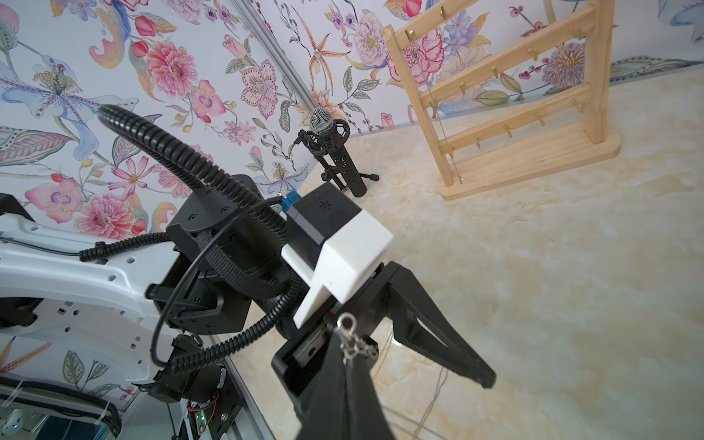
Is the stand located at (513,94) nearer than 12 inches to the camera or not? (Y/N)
N
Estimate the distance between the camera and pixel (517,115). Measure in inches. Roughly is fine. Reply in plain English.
The z-distance from the camera to pixel (517,115) is 14 inches.
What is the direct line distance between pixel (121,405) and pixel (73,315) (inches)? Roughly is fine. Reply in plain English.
The straight-line distance between pixel (121,405) and pixel (73,315) is 22 inches.
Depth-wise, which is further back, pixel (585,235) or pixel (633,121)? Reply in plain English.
In this photo, of pixel (585,235) and pixel (633,121), the more distant one is pixel (633,121).
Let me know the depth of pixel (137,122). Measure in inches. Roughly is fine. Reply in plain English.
Judging by eye, pixel (137,122) is 5 inches from the camera.
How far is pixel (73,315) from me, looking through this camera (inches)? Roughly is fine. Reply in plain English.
The distance between the camera and pixel (73,315) comes out to 12 inches.
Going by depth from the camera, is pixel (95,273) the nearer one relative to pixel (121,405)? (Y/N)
Y
